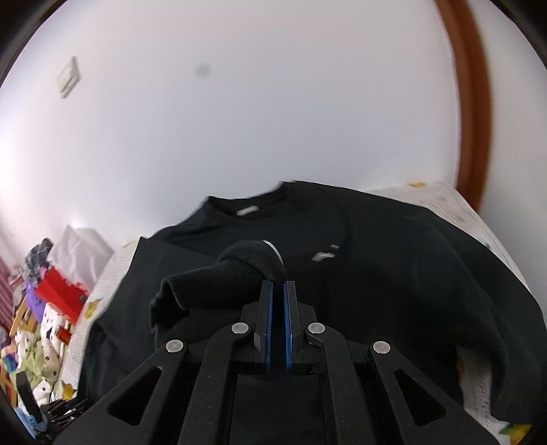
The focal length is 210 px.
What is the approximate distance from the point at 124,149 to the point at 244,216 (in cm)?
35.5

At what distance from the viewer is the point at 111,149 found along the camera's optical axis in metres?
0.397

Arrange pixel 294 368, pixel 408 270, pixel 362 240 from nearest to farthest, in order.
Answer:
pixel 294 368, pixel 408 270, pixel 362 240

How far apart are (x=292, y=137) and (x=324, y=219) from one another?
179mm

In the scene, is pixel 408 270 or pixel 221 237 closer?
pixel 408 270

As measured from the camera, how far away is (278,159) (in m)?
0.417

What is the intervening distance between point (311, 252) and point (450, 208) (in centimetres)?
26.5

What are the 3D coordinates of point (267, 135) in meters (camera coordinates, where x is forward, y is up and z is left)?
(0.390, 0.190, 0.015)

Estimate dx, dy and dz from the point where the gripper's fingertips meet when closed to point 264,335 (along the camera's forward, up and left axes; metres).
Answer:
(-0.053, -0.004, 0.005)

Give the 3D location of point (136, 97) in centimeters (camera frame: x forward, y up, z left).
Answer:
(33.0, 30.1, 30.8)

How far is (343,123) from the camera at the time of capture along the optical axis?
366 millimetres

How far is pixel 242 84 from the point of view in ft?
1.090

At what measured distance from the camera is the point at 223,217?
0.396 meters

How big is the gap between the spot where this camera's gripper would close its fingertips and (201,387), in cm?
8.5

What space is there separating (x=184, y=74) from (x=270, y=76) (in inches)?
6.93

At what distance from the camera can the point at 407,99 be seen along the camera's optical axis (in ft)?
1.035

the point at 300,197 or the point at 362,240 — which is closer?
the point at 362,240

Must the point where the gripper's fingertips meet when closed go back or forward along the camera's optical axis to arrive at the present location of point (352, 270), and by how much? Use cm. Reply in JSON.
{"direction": "forward", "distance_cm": 13.1}

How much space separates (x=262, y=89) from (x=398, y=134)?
29.0cm

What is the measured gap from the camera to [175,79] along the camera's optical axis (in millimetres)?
318

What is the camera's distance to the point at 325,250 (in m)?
0.297

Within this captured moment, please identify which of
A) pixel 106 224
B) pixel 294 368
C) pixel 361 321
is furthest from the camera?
pixel 106 224

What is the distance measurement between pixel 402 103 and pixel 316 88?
184 millimetres

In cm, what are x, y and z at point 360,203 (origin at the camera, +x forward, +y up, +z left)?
(33.7, 4.8, -14.3)

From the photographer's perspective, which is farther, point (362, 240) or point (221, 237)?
point (221, 237)

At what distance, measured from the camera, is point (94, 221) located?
1.726ft

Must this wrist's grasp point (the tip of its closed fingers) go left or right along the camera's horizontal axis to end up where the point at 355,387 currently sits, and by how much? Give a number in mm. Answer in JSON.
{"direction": "right", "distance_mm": 23}
